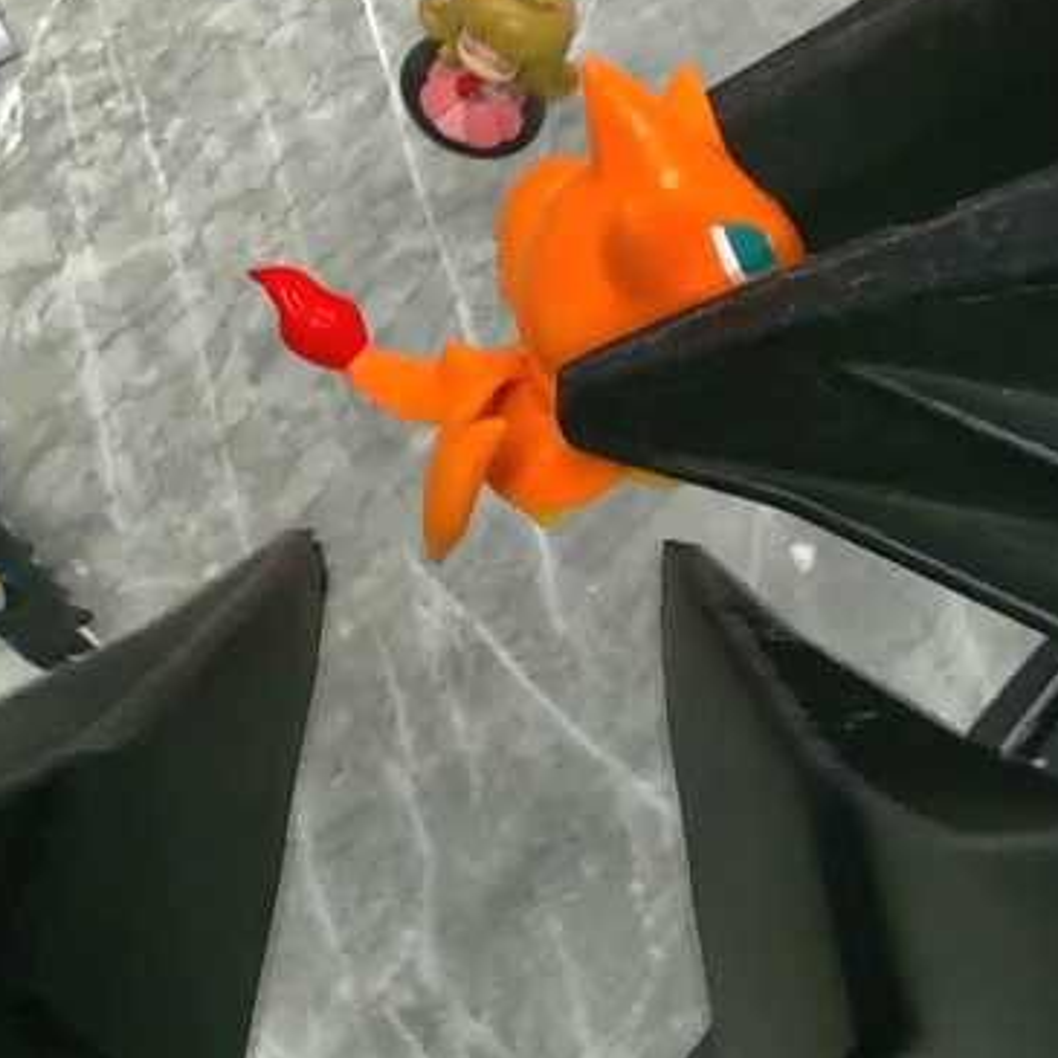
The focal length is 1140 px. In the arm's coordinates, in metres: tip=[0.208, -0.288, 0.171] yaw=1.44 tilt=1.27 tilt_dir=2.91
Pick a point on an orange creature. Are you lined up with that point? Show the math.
Orange creature: at (644, 230)
Where the gripper would land, going straight down: (321, 708)
Gap right in the picture ≈ 0.011 m
Gap up in the picture ≈ 0.035 m
Picture right, in the arm's axes = (cos(yaw), sin(yaw)) = (cos(1.44), sin(1.44)) = (0.130, 0.991)
Picture up, in the arm's axes = (-sin(yaw), cos(yaw)) = (-0.991, 0.130)
Move = gap right × picture right + gap up × picture up = 0.011 × (0.130, 0.991) + 0.035 × (-0.991, 0.130) = (-0.033, 0.015) m
Target = tip + move = (0.208, -0.288) + (-0.033, 0.015) = (0.175, -0.273) m
Distance to move = √((-0.033)² + 0.015²) = 0.036 m
Lined up (within 0.02 m)? 0.036 ≥ 0.02, so no
